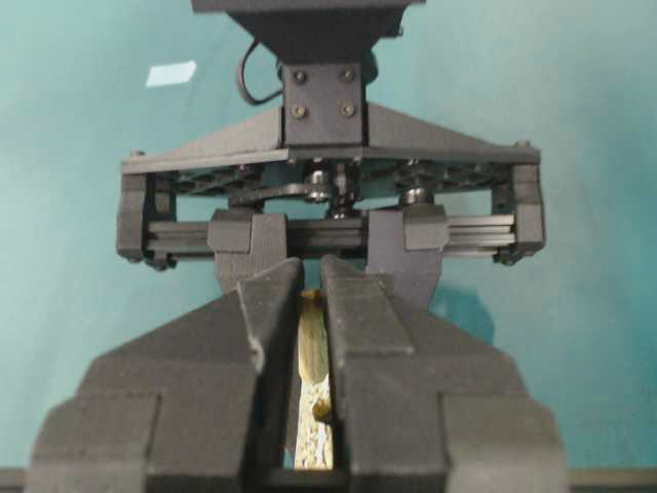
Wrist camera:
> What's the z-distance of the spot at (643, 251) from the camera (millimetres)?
The distance from the camera to the spot at (643, 251) comes out to 285 mm.
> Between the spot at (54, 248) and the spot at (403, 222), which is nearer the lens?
Weighing the spot at (403, 222) against the spot at (54, 248) for camera distance, the nearer is the spot at (403, 222).
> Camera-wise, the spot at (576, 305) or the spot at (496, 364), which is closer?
In the depth comparison of the spot at (576, 305) and the spot at (496, 364), the closer one is the spot at (496, 364).
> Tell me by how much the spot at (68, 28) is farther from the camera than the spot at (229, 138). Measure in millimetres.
The front-to-back separation from the spot at (229, 138) back to the spot at (68, 28) is 192 mm.
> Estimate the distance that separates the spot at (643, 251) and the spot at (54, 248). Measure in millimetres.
Going straight from the spot at (643, 251) to the spot at (54, 248) covers 264 mm.
